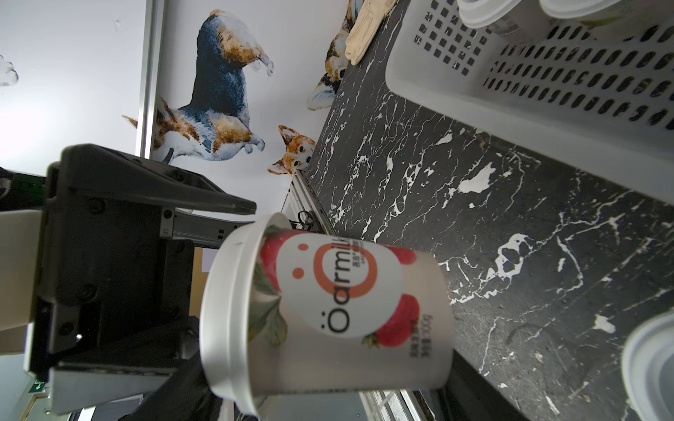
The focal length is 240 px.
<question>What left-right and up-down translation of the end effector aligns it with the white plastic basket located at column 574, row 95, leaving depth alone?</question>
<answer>right by 21.1 centimeters, up by 8.2 centimeters</answer>
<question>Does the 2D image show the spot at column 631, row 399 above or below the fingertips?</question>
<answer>below</answer>
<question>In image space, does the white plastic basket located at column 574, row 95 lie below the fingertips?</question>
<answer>no</answer>
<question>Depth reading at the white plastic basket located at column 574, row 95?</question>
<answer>roughly 20.2 centimeters</answer>
